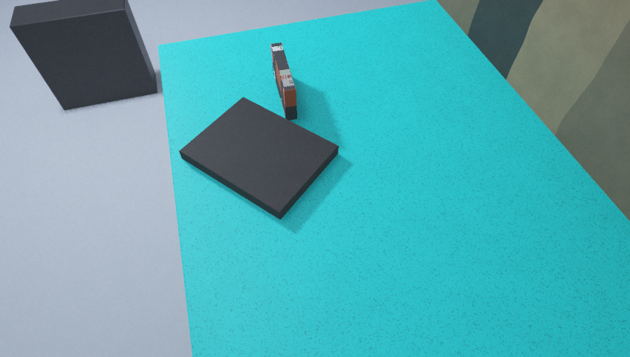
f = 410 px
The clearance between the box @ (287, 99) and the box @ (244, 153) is 0.5 in.
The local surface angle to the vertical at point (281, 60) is 90°.
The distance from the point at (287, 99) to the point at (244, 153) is 5.1 in.
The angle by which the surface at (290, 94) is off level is 90°.
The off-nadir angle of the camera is 37°.
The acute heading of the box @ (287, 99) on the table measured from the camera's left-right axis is 77°.
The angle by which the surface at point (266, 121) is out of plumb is 90°.
